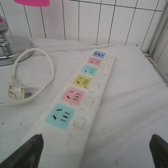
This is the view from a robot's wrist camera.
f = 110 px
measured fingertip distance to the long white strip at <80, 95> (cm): 11.8
